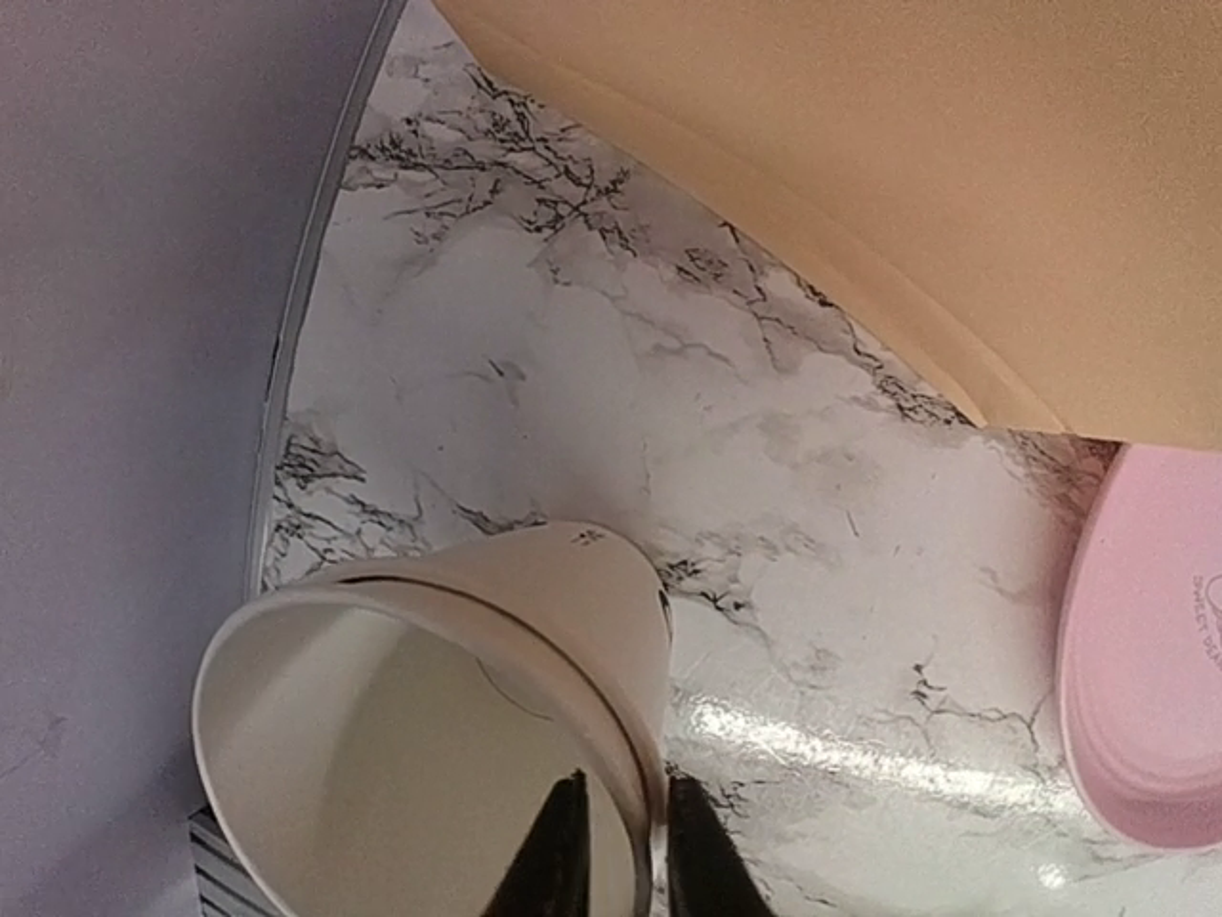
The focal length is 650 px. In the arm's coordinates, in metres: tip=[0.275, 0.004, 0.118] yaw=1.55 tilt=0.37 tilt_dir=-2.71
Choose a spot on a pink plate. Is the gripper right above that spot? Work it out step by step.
Pink plate: at (1138, 673)
Where the gripper would land: (689, 601)
Error right in the image ≈ 0.166 m
Error up in the image ≈ -0.030 m
Image right, in the arm's axes = (cos(yaw), sin(yaw)) = (cos(1.55), sin(1.55)) = (0.021, 1.000)
Image up, in the arm's axes = (-sin(yaw), cos(yaw)) = (-1.000, 0.021)
Move = error right × image right + error up × image up = 0.166 × (0.021, 1.000) + (-0.030) × (-1.000, 0.021) = (0.033, 0.165) m
Target = tip + move = (0.275, 0.004) + (0.033, 0.165) = (0.308, 0.169) m
Distance to move = √(0.033² + 0.165²) = 0.168 m
Lined up (within 0.02 m)? 0.168 ≥ 0.02, so no
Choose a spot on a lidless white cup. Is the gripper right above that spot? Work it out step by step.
Lidless white cup: at (392, 711)
Where the gripper would land: (689, 601)
Error right in the image ≈ -0.065 m
Error up in the image ≈ -0.008 m
Image right, in the arm's axes = (cos(yaw), sin(yaw)) = (cos(1.55), sin(1.55)) = (0.021, 1.000)
Image up, in the arm's axes = (-sin(yaw), cos(yaw)) = (-1.000, 0.021)
Move = error right × image right + error up × image up = -0.065 × (0.021, 1.000) + (-0.008) × (-1.000, 0.021) = (0.007, -0.065) m
Target = tip + move = (0.275, 0.004) + (0.007, -0.065) = (0.282, -0.061) m
Distance to move = √(0.007² + (-0.065)²) = 0.065 m
Lined up (within 0.02 m)? 0.065 ≥ 0.02, so no
